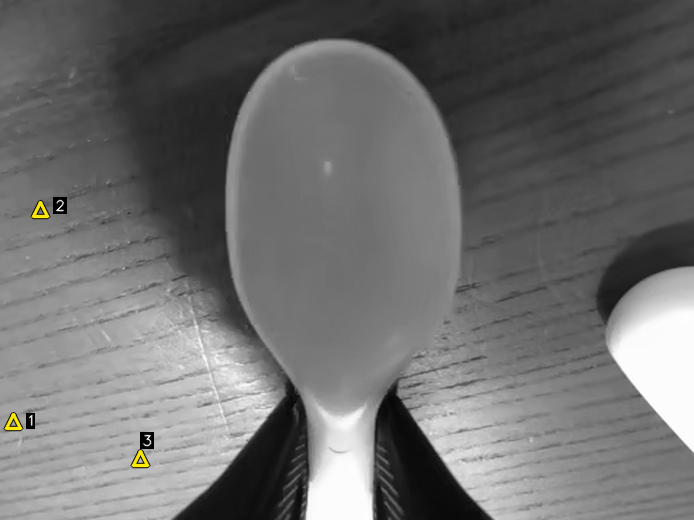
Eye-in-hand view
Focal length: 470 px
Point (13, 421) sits 9.7 cm from the camera.
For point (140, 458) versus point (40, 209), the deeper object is point (140, 458).
